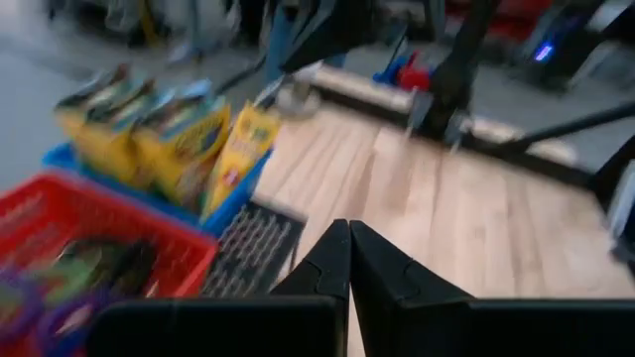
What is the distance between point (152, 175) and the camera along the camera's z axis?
0.244 m

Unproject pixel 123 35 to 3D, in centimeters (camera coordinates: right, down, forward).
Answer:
(-162.6, -121.1, 262.9)

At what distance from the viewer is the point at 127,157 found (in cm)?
23.7

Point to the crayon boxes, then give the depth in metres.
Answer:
[179,129], 0.235 metres

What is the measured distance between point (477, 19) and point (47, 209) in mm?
659

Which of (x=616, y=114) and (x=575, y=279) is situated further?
(x=616, y=114)

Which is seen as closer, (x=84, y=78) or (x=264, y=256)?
(x=264, y=256)

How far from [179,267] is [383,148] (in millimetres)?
518

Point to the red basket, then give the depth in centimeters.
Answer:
(89, 228), 25.6 centimeters

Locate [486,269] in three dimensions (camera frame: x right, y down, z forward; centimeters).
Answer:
(25.4, 13.4, 48.7)

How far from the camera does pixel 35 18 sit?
9.162 feet

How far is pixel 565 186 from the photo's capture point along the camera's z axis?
687mm

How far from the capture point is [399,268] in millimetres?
70

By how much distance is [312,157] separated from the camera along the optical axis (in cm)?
62.0

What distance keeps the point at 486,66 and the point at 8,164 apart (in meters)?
4.341

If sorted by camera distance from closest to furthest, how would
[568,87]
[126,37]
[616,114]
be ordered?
[616,114] → [126,37] → [568,87]

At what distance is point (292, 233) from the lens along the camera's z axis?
30.8cm

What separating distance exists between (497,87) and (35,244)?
12.806 feet

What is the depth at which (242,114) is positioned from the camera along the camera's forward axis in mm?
284
